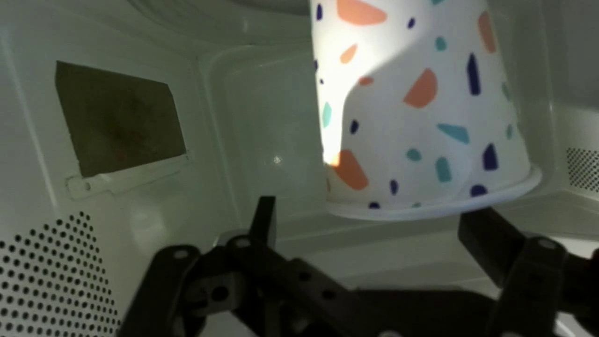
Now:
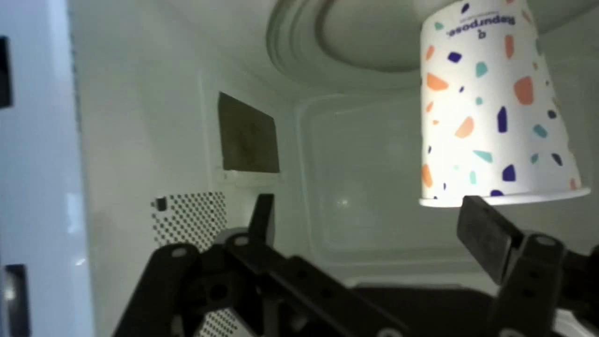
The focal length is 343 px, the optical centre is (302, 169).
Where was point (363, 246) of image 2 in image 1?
[298, 216]
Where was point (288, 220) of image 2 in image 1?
[204, 207]
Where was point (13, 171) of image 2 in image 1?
out of view
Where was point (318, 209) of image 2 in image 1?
[243, 182]
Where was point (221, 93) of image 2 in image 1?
[60, 65]
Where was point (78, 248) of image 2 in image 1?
out of view
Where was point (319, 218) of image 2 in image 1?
[246, 192]
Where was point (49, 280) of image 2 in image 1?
out of view
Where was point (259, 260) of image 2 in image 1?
on the gripper
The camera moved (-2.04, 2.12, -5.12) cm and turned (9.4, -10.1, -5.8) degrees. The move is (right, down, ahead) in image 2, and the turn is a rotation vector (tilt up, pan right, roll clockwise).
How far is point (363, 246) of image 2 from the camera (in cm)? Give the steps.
Same point in image 1: (298, 216)
Lens distortion: small
Corrected for the turn = (298, 216) rotated by (-9.4, 10.1, 5.8) degrees = (352, 279)
Disparity in y = 279 − 246 = 33 px
Pixels from centre = 279 − 169 = 110 px
Depth = (focal length × move down − pixels from centre × move ahead) / disparity = (343 × 2.12 − 110 × (-5.12)) / 33 = (727.16 − (-563.2)) / 33 = 1290.36 / 33 = 39.1 cm
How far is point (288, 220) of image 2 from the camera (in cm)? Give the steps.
Same point in image 1: (204, 207)
Lens distortion: small
Corrected for the turn = (204, 207) rotated by (-9.4, 10.1, 5.8) degrees = (259, 256)
Disparity in y = 256 − 220 = 36 px
Pixels from centre = 256 − 169 = 87 px
Depth = (focal length × move down − pixels from centre × move ahead) / disparity = (343 × 2.12 − 87 × (-5.12)) / 36 = (727.16 − (-445.44)) / 36 = 1172.6 / 36 = 32.6 cm
